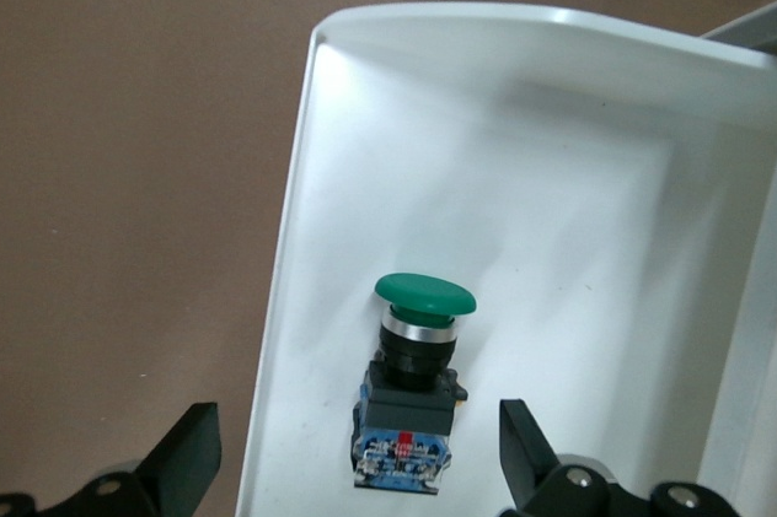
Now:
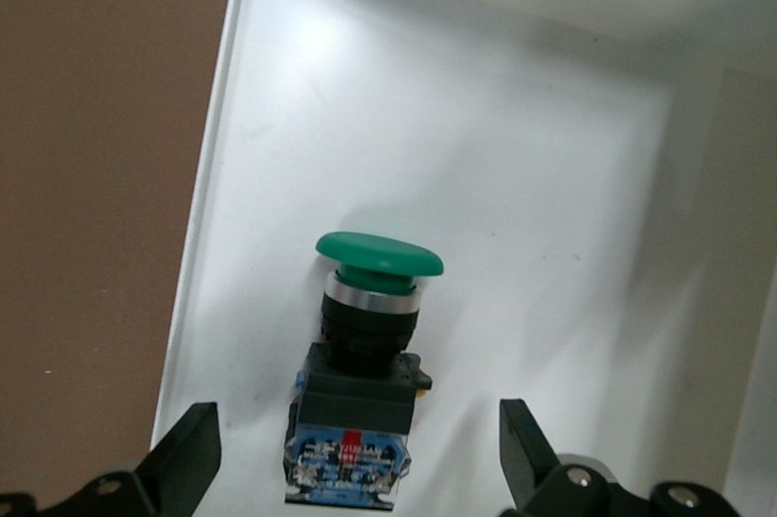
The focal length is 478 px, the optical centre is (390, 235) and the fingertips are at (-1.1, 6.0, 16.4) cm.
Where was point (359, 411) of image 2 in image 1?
[410, 417]
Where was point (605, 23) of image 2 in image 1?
[613, 90]
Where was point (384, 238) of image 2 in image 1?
[428, 278]
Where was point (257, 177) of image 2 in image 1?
[327, 230]
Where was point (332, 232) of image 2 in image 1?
[387, 275]
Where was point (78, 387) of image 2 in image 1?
[167, 388]
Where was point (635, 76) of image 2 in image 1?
[639, 132]
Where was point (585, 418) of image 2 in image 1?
[594, 422]
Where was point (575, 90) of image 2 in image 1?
[588, 146]
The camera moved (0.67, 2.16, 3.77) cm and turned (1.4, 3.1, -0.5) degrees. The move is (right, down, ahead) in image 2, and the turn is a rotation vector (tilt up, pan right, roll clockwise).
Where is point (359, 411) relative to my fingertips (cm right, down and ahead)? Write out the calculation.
Same point in image 1: (410, 417)
Lens distortion: small
Without the rotation = (410, 417) rotated by (-1.4, -3.1, 0.5) degrees = (383, 430)
Parallax in x = 383 - 359 = 24 px
Pixels from centre = 383 - 390 = -7 px
Depth = (focal length * move right - pixels from centre * move ahead) / parallax = (478 * 0.67 - (-7) * 3.77) / 24 = (320.26 - (-26.39)) / 24 = 346.65 / 24 = 14.4 cm
Right of the camera = (x - centre x) * depth / focal length = (359 - 390) * 14.4 / 478 = -0.9 cm
Down from the camera = (y - centre y) * depth / focal length = (411 - 235) * 14.4 / 478 = 5.3 cm
From the fingertips = (right, down, depth) - fingertips = (-0.9, 5.3, 14.4) - (-1.1, 6.0, 16.4) = (0.2, -0.7, -2.0) cm
Between the fingers? yes
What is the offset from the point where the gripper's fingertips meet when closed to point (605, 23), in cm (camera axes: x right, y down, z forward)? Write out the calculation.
Same point in image 1: (613, 90)
Lens distortion: small
Without the rotation = (613, 90) rotated by (-1.4, -3.1, 0.5) degrees = (582, 108)
Parallax in y = 108 - 23 = 85 px
Pixels from centre = 108 - 235 = -127 px
Depth = (focal length * move down - pixels from centre * move ahead) / parallax = (478 * 2.16 - (-127) * 3.77) / 85 = (1032.48 - (-478.79)) / 85 = 1511.27 / 85 = 17.8 cm
Right of the camera = (x - centre x) * depth / focal length = (605 - 390) * 17.8 / 478 = 8.0 cm
Down from the camera = (y - centre y) * depth / focal length = (23 - 235) * 17.8 / 478 = -7.9 cm
From the fingertips = (right, down, depth) - fingertips = (8.0, -7.9, 17.8) - (-1.1, 6.0, 16.4) = (9.1, -13.9, 1.4) cm
Between the fingers? no
